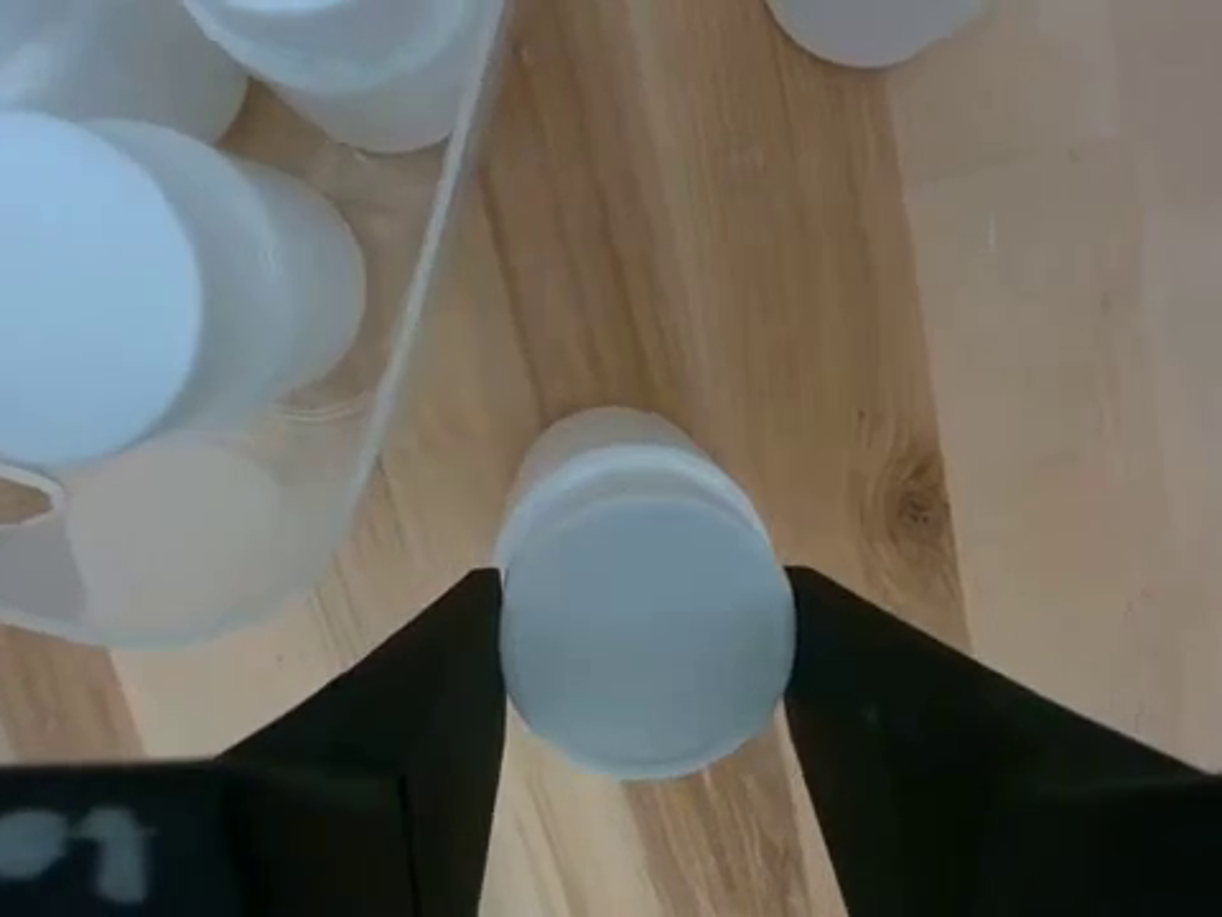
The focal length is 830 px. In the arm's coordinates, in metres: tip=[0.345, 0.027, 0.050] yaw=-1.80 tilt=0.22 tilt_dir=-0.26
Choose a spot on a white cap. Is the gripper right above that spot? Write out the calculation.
White cap: pixel (24, 255)
Spot straight below the gripper: (652, 611)
Offset right in the picture ≈ -0.067 m
Offset up in the picture ≈ 0.044 m
Picture right, in the arm's axes = (cos(yaw), sin(yaw)) = (cos(-1.80), sin(-1.80)) = (-0.227, -0.974)
Picture up, in the arm's axes = (-sin(yaw), cos(yaw)) = (0.974, -0.227)
Move = offset right × picture right + offset up × picture up = -0.067 × (-0.227, -0.974) + 0.044 × (0.974, -0.227) = (0.058, 0.055) m
New position = tip + move = (0.345, 0.027) + (0.058, 0.055) = (0.403, 0.082) m
Distance to move = √(0.058² + 0.055²) = 0.080 m
Lined up (within 0.02 m)? 0.080 ≥ 0.02, so no
